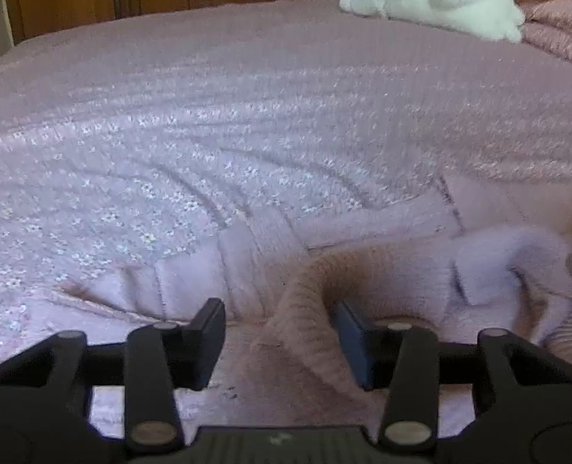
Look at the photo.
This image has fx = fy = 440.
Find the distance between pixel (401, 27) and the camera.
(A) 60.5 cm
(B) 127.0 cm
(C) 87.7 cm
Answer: (C) 87.7 cm
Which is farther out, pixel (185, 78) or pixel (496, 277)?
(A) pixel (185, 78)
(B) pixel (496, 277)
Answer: (A) pixel (185, 78)
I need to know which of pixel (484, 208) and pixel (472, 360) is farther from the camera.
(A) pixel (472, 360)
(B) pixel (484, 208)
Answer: (B) pixel (484, 208)
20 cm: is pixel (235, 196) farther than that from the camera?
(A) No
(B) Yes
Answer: (B) Yes
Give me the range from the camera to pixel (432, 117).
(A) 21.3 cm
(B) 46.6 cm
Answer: (B) 46.6 cm
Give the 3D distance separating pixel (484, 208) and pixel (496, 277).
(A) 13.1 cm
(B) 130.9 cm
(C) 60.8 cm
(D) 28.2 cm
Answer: (A) 13.1 cm
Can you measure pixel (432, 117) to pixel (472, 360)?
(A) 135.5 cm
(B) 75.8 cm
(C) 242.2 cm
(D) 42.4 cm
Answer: (D) 42.4 cm
